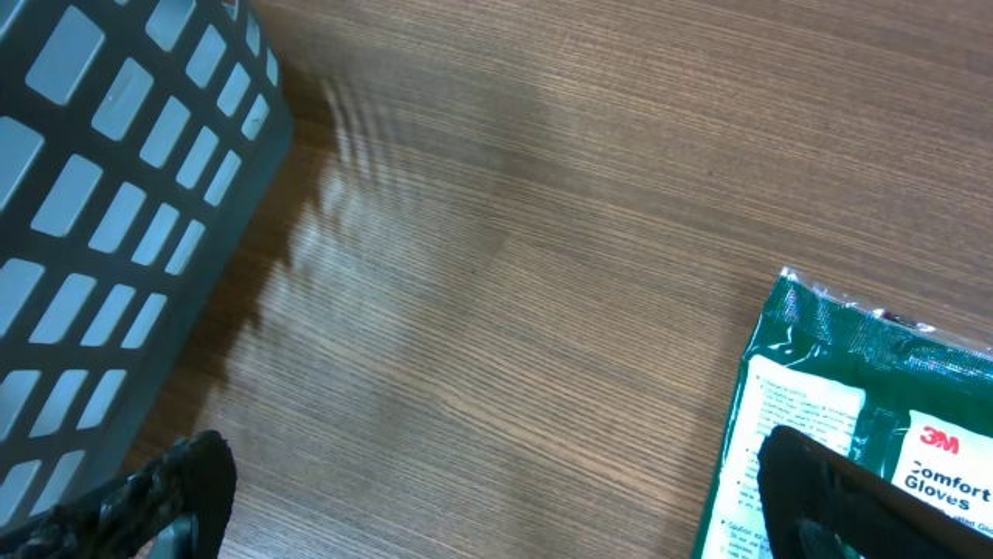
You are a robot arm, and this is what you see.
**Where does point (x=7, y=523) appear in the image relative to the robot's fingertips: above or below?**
Below.

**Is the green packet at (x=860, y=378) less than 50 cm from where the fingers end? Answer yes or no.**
Yes.

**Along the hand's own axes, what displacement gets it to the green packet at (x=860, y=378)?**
Right by 17.1 cm, down by 7.3 cm, forward by 12.1 cm.

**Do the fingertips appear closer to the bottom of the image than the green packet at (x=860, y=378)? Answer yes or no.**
Yes.

